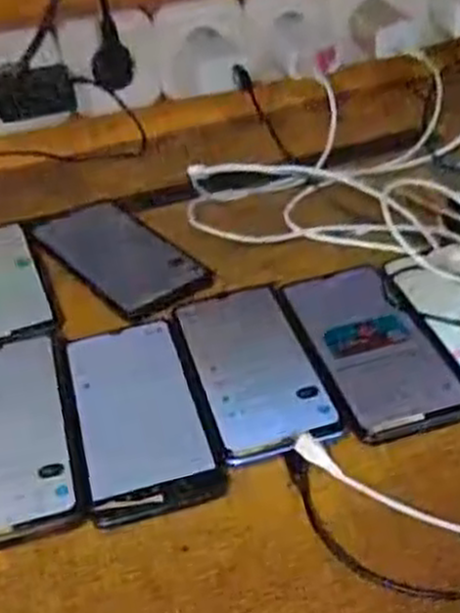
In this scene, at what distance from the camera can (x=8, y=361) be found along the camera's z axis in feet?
1.686

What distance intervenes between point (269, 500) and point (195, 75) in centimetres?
44.7

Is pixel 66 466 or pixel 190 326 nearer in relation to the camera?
pixel 66 466

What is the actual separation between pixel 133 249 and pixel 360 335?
8.38 inches

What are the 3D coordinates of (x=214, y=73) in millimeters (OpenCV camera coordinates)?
(-12, -204, 727)

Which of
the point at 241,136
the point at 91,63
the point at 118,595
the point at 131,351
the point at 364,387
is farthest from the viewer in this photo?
the point at 241,136

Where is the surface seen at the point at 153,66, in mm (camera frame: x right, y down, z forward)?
(-66, -207, 721)

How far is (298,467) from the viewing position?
41.9 centimetres

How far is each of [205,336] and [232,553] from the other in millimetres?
173

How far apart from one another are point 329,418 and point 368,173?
31.6 centimetres

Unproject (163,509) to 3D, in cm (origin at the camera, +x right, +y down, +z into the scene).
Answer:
(-3.5, 10.8, 40.5)

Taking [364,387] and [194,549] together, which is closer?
[194,549]

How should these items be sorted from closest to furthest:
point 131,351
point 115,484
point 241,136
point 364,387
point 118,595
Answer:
point 118,595, point 115,484, point 364,387, point 131,351, point 241,136

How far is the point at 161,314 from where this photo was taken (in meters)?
0.547

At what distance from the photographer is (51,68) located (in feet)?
2.228

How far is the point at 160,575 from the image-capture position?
37.4 cm

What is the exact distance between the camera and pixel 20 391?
488 mm

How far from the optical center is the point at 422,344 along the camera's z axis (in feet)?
1.602

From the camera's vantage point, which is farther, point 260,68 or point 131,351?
point 260,68

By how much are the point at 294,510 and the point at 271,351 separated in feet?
0.422

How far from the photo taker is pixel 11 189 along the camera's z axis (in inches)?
29.29

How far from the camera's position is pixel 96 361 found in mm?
509

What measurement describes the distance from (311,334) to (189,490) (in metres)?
0.146
